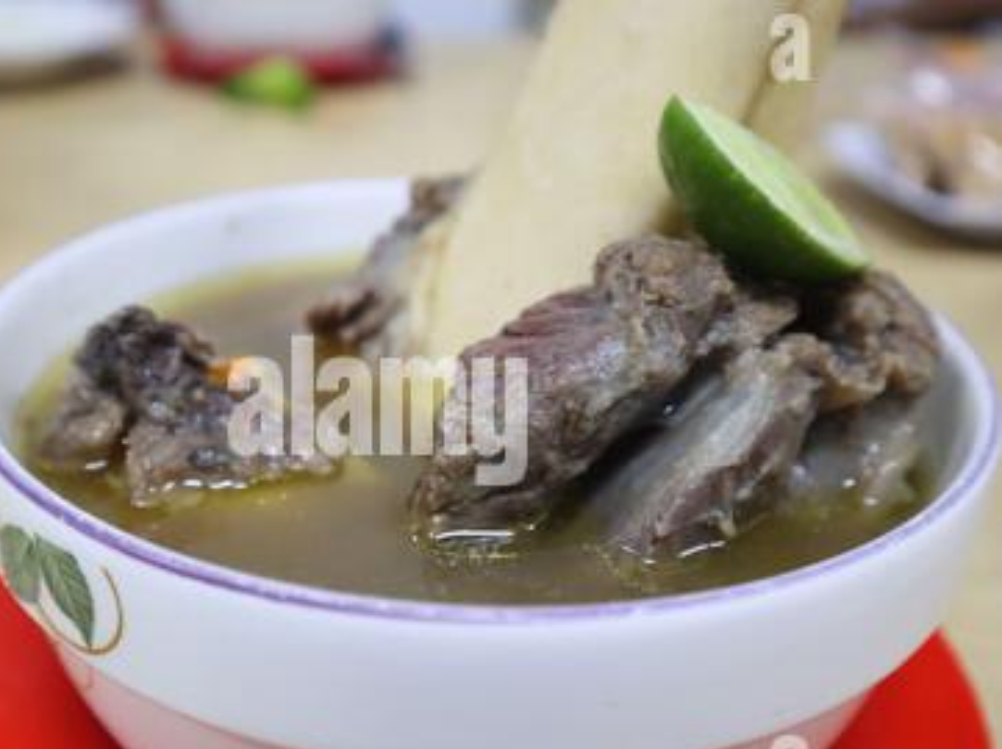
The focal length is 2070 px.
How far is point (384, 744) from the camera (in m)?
0.30
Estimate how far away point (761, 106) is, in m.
0.36
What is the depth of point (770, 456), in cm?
33.9
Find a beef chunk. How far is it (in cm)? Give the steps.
Pixel: (592, 375)
Opposite edges: (417, 525), (723, 262)
Span in the image = √((723 − 417)² + (525 − 262)²) = 403 px
Real span ≈ 6.6 cm
Distance from the camera = focal length × real span / span in the image = 2070 × 6.6 / 403 = 33.9 cm
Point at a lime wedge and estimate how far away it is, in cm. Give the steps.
Pixel: (753, 198)
Opposite edges: (661, 120), (847, 276)
Span in the image = √((847 − 661)² + (276 − 120)²) = 243 px
Real span ≈ 4.0 cm
Distance from the camera = focal length × real span / span in the image = 2070 × 4.0 / 243 = 34.1 cm
